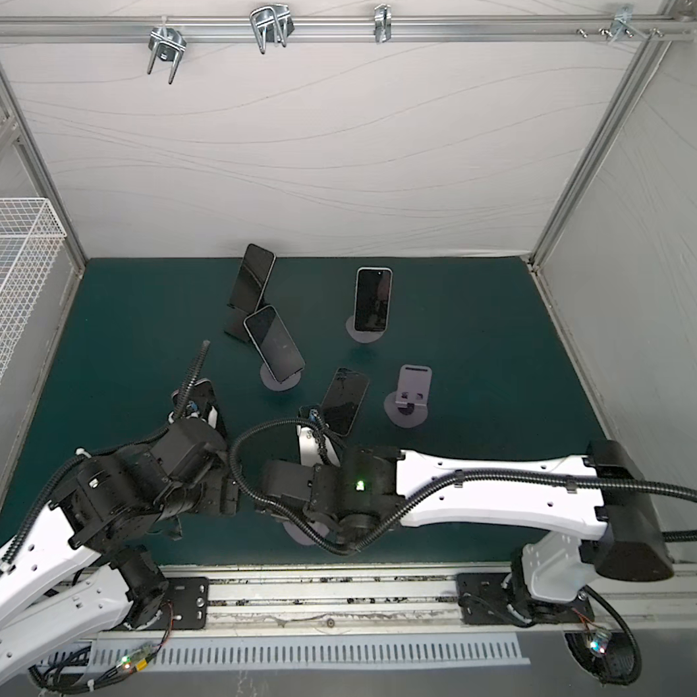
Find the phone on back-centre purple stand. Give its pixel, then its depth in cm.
(265, 327), 94.8 cm
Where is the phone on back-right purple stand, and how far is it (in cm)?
(371, 311), 103.7 cm
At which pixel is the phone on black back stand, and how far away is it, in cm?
(251, 271), 138.7 cm
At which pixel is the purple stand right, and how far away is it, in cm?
(408, 406), 91.9 cm
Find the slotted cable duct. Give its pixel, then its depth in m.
(326, 647), 0.720 m
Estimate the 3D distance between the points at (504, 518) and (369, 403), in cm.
55.0
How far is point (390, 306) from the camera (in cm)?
101.7
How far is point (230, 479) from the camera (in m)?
0.656
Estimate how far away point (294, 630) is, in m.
0.733
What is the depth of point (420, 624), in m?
0.747
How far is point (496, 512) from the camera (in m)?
0.439
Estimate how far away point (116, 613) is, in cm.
61.6
